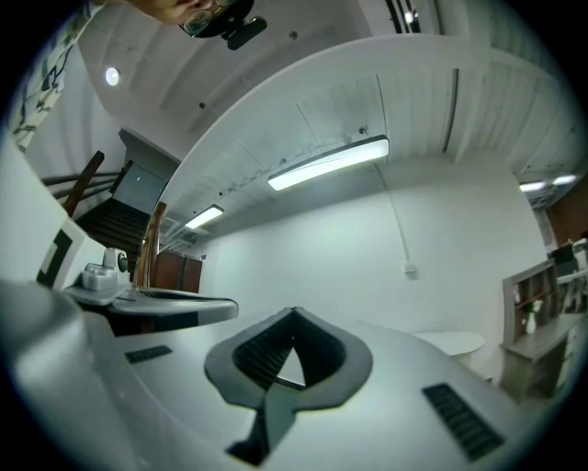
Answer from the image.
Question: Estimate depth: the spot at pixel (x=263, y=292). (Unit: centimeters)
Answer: 167.3 cm

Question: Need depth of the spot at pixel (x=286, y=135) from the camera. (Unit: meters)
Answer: 1.178 m

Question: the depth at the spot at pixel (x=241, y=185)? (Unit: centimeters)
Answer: 179.5 cm

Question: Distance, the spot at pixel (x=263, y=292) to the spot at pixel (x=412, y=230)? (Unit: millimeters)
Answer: 1801 mm

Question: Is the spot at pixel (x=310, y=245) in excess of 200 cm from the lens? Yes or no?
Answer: no

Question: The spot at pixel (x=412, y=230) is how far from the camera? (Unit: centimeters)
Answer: 107.7 cm

